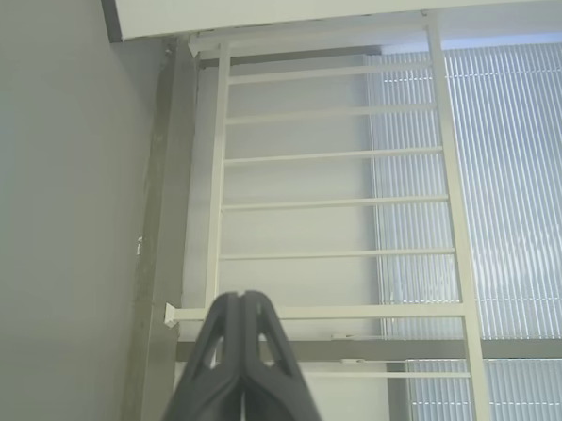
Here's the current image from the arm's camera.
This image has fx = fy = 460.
1. I want the one farther from the camera, the point at (16, 15) or the point at (84, 298).
the point at (84, 298)
2. depth from camera for the point at (86, 251)
No need to be exact.
111 cm
3. Report the depth value at the point at (22, 380). No need to be exact.
85 cm
4. What is the distance between the camera and the point at (37, 307)? No need to be exact.
91 cm
5. The point at (55, 328) is how far from the camera? No need to be exact.
96 cm
6. How much distance separates the camera from the point at (26, 338)? No need to be exact.
87 cm
